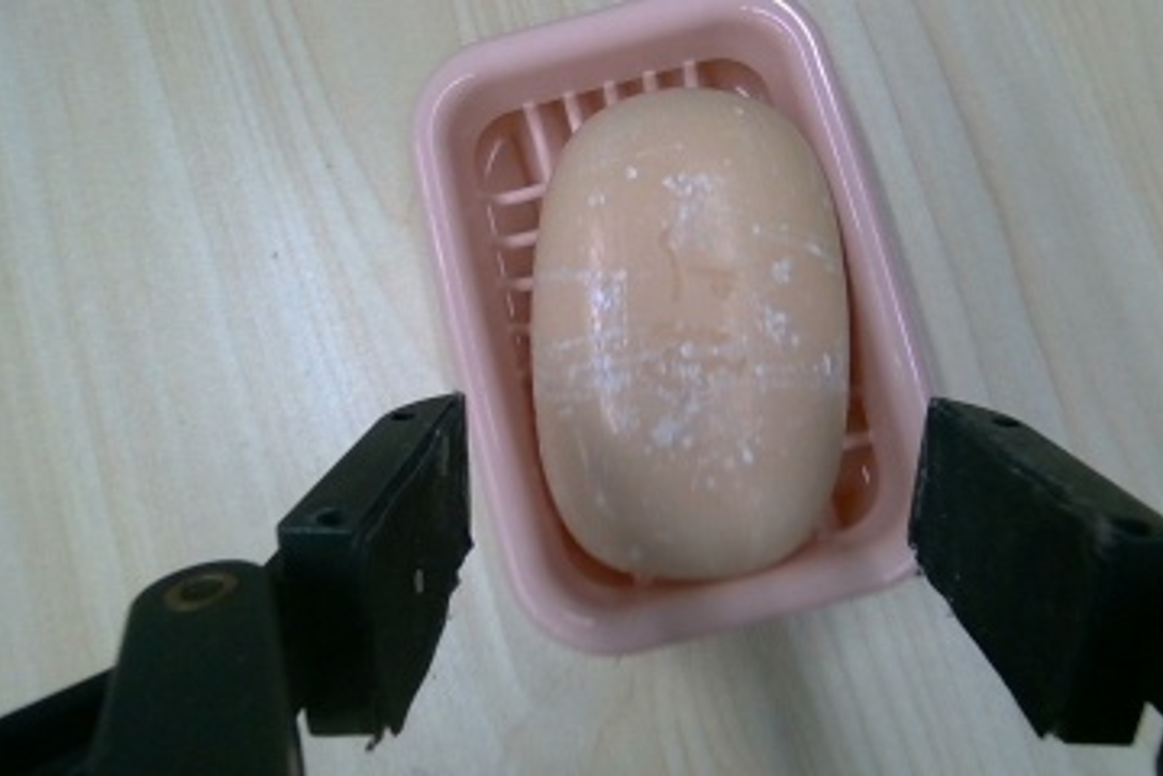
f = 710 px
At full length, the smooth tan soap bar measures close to nine centimetres.
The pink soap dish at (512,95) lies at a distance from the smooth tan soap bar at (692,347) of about seven centimetres.
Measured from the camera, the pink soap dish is fourteen centimetres away.
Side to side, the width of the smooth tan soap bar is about six centimetres.
